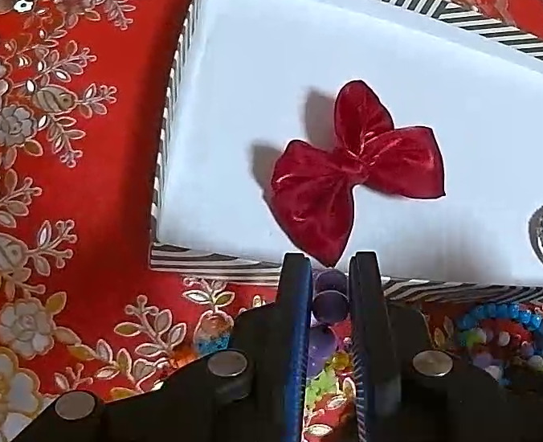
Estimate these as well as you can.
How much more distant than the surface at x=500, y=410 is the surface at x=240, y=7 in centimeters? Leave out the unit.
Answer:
25.2
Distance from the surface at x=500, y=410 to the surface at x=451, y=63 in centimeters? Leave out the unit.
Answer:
34.3
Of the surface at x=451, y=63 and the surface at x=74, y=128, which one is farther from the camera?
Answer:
surface at x=451, y=63
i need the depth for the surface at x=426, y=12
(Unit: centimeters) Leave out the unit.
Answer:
34.2
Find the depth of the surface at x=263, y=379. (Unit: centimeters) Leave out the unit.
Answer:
8.3
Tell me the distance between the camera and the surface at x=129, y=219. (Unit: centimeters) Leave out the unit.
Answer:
24.1
